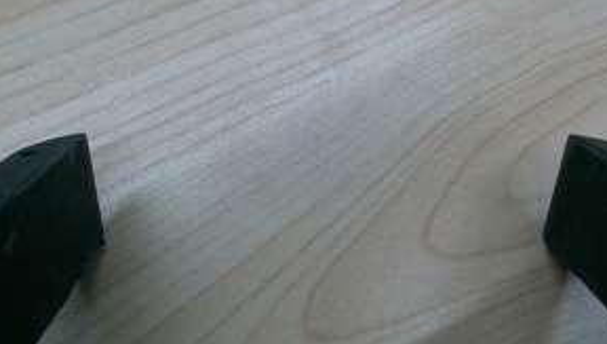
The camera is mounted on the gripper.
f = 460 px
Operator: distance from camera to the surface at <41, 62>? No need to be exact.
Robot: 11cm
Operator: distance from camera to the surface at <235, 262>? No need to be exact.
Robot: 9cm
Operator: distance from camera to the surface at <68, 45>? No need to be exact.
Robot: 11cm
